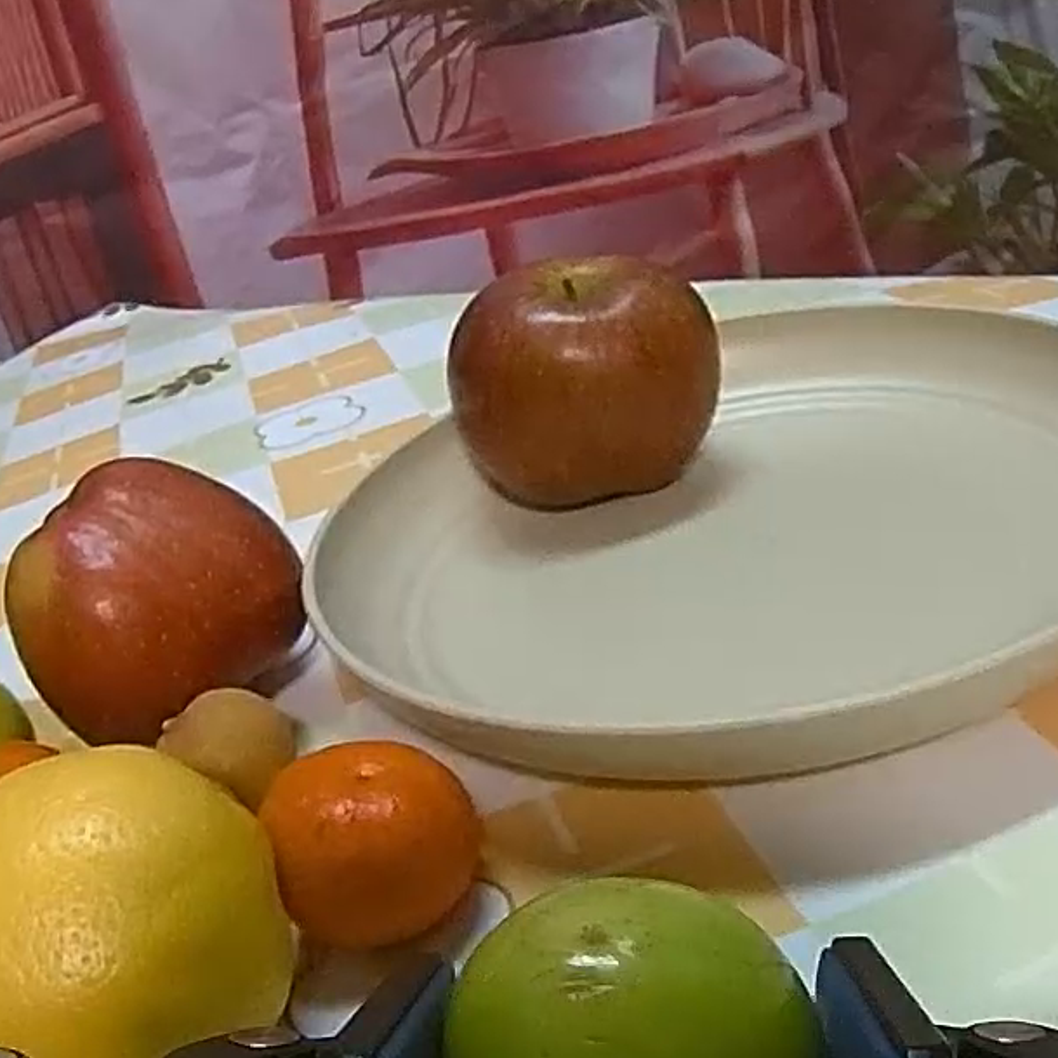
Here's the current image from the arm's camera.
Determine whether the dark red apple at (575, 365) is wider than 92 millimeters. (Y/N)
N
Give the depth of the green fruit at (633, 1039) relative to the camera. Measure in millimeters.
116 millimeters
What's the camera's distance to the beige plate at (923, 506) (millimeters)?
288 millimeters
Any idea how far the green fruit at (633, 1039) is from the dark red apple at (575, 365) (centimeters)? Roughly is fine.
21 centimeters
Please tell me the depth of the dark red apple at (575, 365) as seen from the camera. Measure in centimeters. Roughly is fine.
29 centimeters
